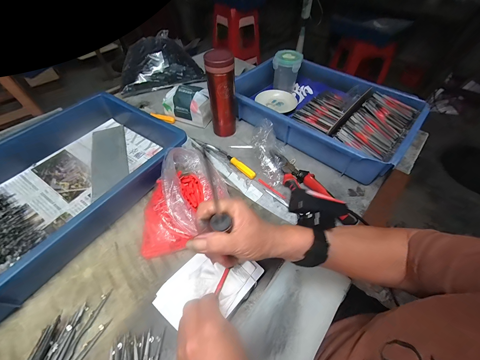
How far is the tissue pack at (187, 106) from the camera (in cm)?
57.0
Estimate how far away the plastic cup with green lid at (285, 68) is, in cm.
64.5
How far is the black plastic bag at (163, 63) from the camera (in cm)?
67.7
